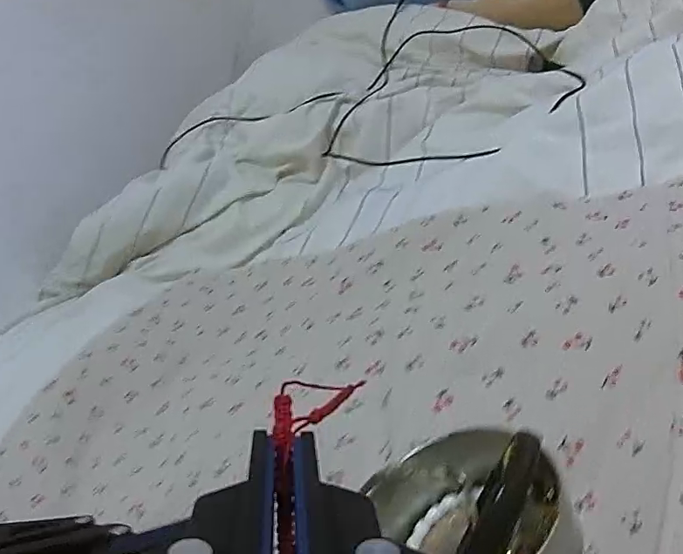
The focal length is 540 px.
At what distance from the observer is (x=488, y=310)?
363 mm

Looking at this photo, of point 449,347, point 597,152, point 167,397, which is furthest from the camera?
point 167,397

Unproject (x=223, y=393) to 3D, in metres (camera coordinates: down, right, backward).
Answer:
(0.105, -0.106, -0.469)

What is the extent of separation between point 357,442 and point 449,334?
98 millimetres

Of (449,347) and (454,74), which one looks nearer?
(449,347)

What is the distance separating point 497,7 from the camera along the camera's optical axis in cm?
75.2

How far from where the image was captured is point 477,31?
2.484 ft

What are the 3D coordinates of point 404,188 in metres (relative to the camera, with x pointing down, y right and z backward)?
(-0.103, 0.074, -0.620)

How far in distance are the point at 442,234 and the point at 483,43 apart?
0.440 meters

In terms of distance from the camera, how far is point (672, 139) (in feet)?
1.272

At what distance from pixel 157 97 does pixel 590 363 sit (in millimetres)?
1000

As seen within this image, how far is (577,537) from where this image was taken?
19.6cm

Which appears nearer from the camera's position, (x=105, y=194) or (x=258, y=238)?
(x=258, y=238)

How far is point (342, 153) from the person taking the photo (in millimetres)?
759

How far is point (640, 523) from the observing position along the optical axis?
0.190m

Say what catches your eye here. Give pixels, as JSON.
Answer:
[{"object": "tin", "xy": [464, 502]}, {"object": "red braided cord bracelet", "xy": [281, 411]}]

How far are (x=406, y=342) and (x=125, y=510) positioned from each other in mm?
264

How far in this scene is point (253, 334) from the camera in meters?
0.559
